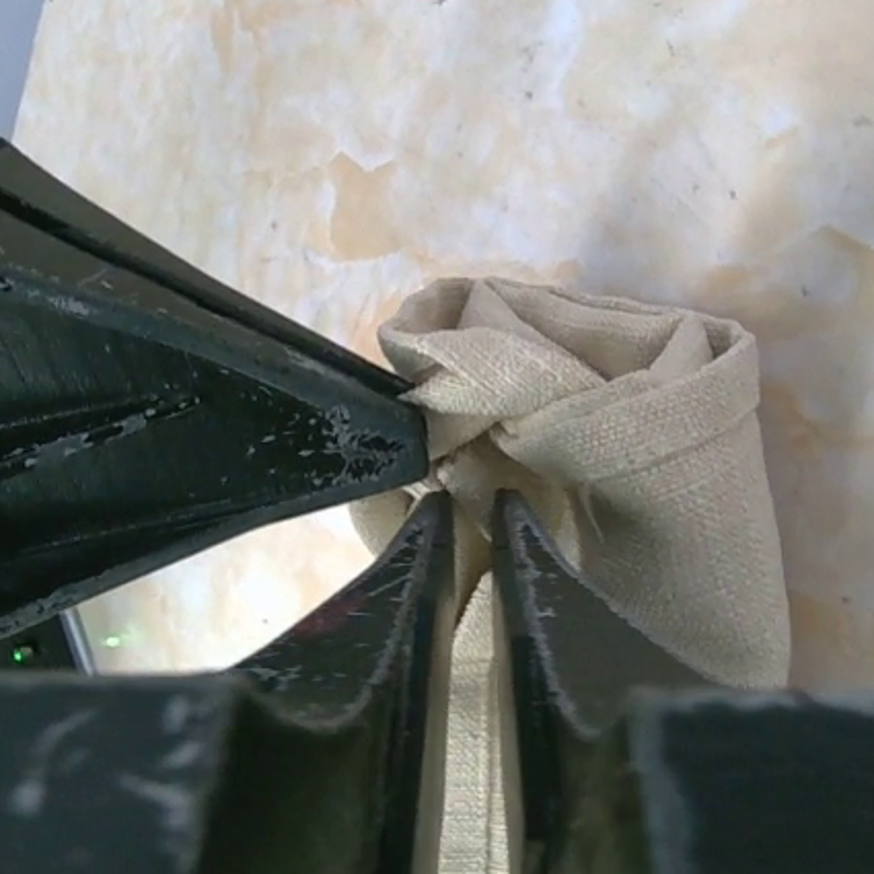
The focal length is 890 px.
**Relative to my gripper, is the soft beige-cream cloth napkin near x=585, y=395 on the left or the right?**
right

